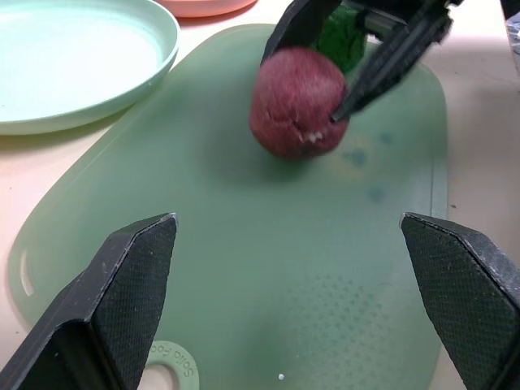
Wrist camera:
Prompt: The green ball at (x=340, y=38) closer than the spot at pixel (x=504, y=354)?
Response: No

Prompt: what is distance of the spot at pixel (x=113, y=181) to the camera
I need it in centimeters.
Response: 19.1

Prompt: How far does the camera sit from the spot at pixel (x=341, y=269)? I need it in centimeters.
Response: 16.3

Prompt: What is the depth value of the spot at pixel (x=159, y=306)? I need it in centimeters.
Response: 8.1

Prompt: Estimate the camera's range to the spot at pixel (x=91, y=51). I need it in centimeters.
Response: 27.7

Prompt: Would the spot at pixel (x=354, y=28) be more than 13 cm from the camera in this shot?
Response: Yes

